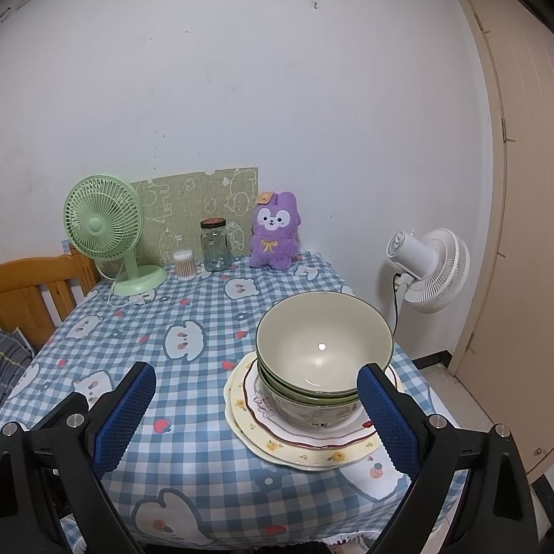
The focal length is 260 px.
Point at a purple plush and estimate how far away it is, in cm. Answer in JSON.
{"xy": [275, 220], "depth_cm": 68.9}
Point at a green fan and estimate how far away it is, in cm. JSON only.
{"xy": [102, 208], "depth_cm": 49.1}
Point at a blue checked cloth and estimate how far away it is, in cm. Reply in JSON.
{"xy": [188, 483], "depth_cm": 21.8}
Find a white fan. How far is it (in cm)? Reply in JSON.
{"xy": [434, 262], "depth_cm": 66.8}
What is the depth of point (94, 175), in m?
0.465
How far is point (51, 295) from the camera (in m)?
0.762
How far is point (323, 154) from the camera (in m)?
0.699
